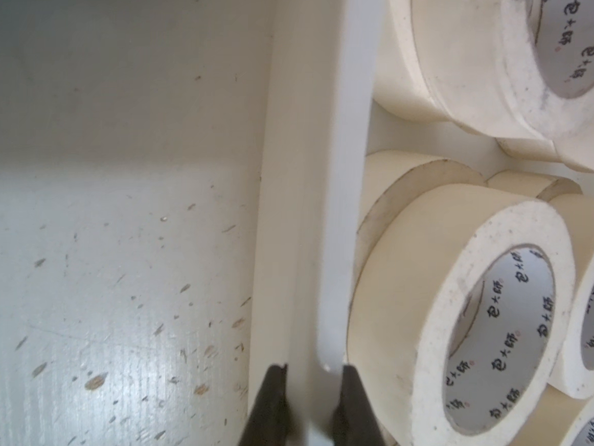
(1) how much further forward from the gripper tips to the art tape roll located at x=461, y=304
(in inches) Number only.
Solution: 1.2
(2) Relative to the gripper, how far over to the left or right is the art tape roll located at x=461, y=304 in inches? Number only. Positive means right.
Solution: +2.1
